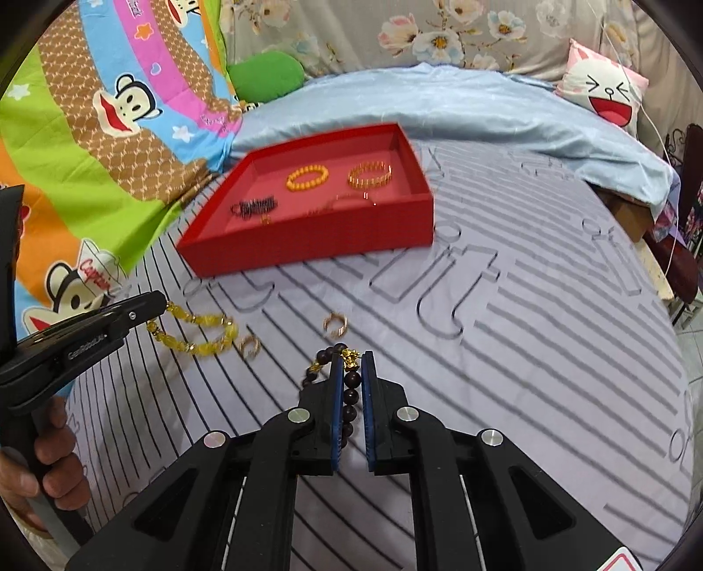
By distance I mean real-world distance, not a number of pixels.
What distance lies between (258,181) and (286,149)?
6.8 cm

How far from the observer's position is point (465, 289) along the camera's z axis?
7.51 inches

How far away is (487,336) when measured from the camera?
0.538 feet

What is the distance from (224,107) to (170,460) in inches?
34.08

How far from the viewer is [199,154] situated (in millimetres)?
475

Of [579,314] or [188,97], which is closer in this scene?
[579,314]

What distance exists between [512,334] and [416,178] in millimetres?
172

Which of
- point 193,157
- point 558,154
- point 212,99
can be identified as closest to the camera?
point 558,154

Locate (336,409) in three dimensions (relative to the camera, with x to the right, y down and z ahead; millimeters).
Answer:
(-5, 34, 77)

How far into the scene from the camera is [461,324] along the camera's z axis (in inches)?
6.85

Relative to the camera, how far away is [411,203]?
0.189 meters

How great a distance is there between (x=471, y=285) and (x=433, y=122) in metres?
0.392

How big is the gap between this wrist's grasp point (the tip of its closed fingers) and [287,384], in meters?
0.066

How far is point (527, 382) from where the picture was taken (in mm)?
138

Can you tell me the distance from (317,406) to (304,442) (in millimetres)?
15

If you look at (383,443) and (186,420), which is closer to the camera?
(383,443)

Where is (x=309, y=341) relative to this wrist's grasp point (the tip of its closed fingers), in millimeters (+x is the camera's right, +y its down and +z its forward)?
(-32, -4, 61)

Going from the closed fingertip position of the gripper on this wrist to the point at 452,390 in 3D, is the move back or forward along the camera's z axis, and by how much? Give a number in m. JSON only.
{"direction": "forward", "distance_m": 0.019}

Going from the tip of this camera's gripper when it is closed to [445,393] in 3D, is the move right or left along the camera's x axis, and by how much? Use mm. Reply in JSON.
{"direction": "right", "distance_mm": 54}

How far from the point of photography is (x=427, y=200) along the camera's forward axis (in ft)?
0.610

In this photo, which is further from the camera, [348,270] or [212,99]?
[212,99]

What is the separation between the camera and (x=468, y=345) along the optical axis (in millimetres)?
163

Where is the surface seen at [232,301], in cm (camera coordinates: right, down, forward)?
(-10.9, 0.6, 23.0)

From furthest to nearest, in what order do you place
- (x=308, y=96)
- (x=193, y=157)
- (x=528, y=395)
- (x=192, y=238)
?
1. (x=308, y=96)
2. (x=193, y=157)
3. (x=192, y=238)
4. (x=528, y=395)

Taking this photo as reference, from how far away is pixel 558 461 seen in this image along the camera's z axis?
0.330ft

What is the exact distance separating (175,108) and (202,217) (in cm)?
52.4

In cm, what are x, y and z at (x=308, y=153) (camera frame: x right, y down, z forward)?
(-6.8, -22.0, 37.7)
